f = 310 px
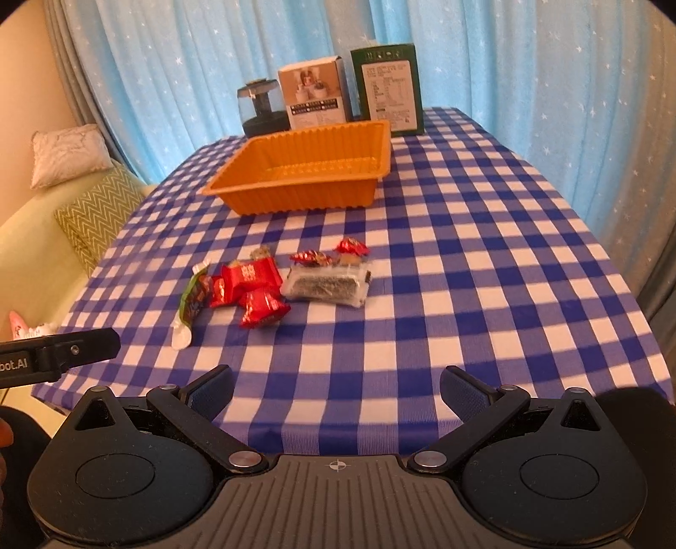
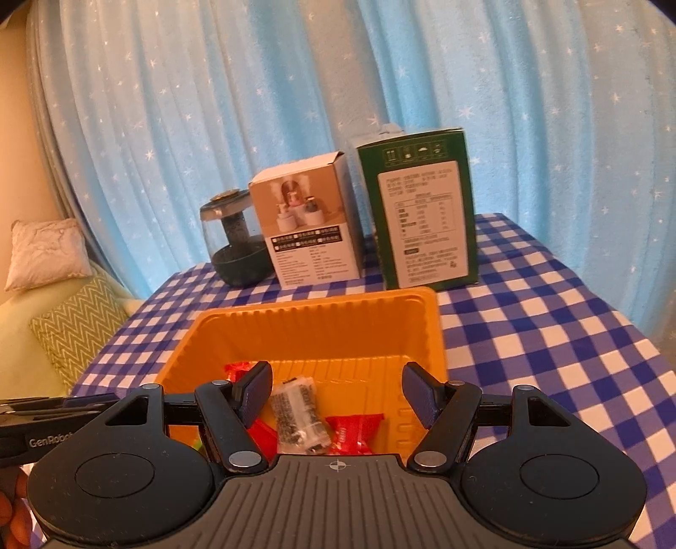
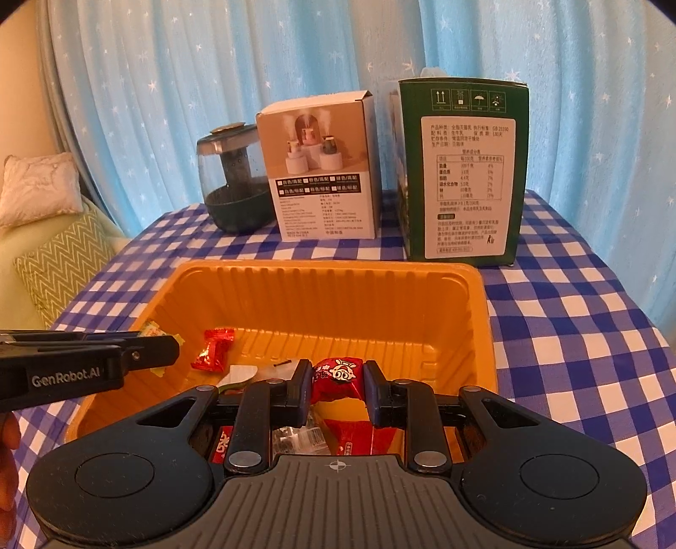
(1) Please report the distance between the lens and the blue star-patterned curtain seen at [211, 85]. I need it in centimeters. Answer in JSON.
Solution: {"result_cm": 62.4}
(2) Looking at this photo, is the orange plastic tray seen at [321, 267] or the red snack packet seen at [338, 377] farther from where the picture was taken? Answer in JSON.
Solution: {"result": "orange plastic tray"}
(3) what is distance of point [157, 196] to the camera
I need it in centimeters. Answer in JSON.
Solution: {"result_cm": 97.8}
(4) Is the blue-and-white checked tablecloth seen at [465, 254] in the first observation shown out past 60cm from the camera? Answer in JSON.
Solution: {"result": false}
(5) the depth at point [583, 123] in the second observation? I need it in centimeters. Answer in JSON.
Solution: {"result_cm": 43.3}
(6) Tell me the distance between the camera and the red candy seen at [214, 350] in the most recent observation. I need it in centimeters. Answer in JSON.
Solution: {"result_cm": 25.8}
